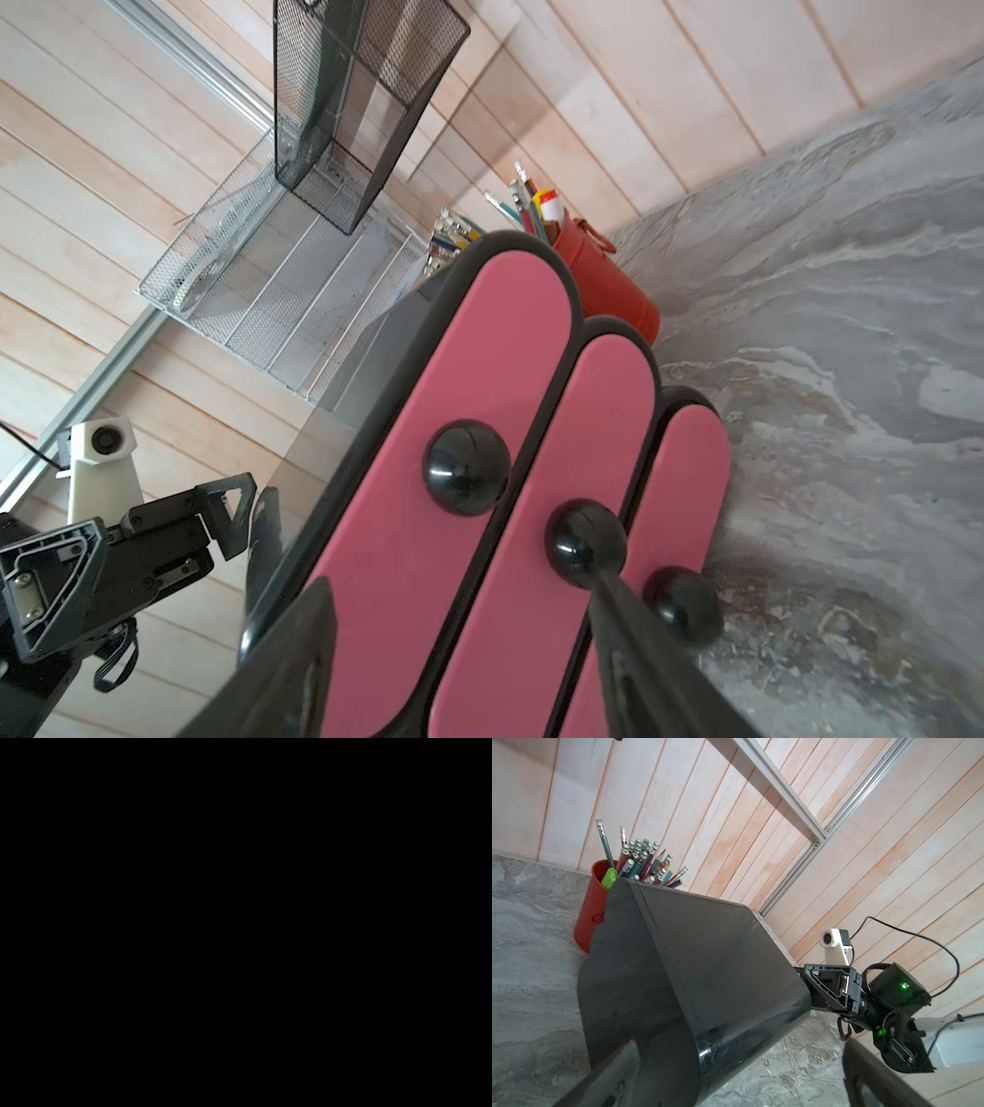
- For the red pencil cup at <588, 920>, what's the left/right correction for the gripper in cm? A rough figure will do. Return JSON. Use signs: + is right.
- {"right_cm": -21}
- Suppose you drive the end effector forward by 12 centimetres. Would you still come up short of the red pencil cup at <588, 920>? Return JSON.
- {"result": true}
